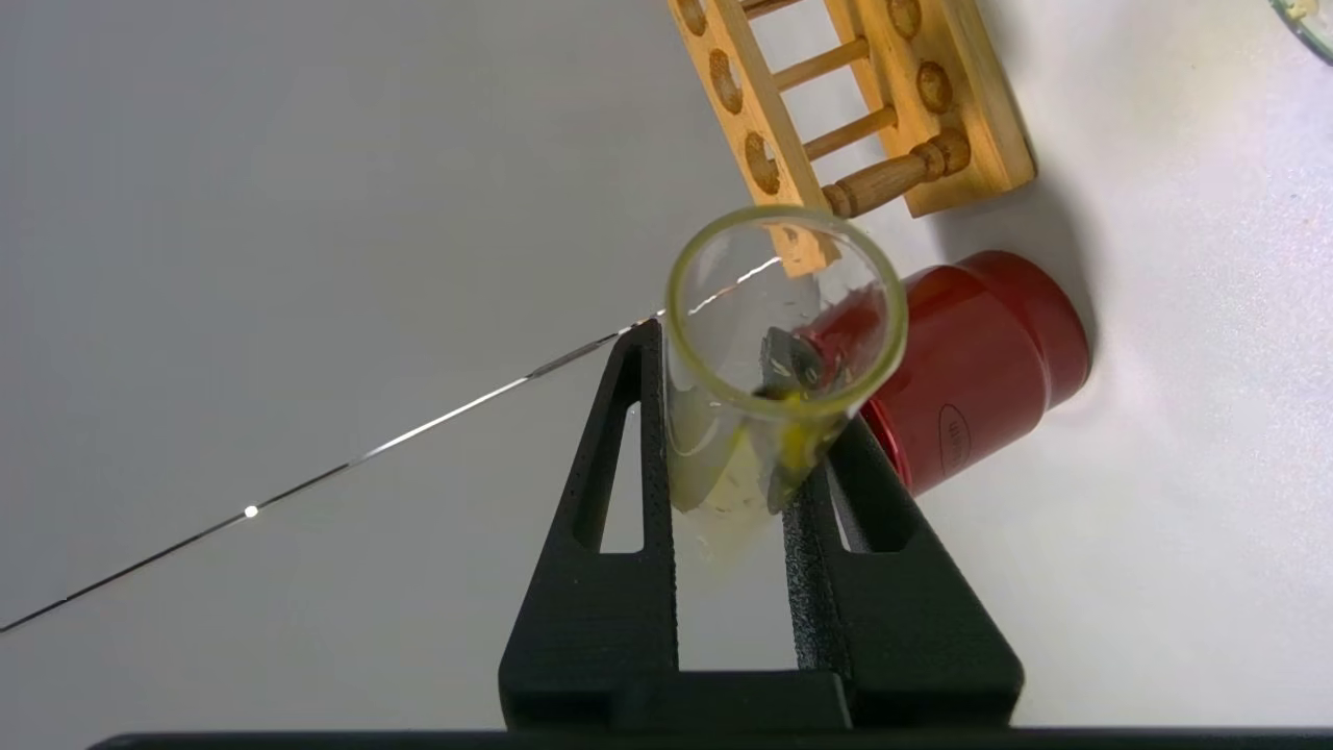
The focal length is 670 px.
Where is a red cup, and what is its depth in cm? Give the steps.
Pixel: (997, 357)
Opposite edges: (918, 274), (1013, 440)
Size in the image = √((1013 - 918)² + (440 - 274)²) = 191 px
Real size ≈ 7.3 cm
Depth = focal length · real size / size in the image = 670 · 7.3 / 191 = 25.6 cm
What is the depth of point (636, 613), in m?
0.07
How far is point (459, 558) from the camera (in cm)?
44.3
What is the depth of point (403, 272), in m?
0.42
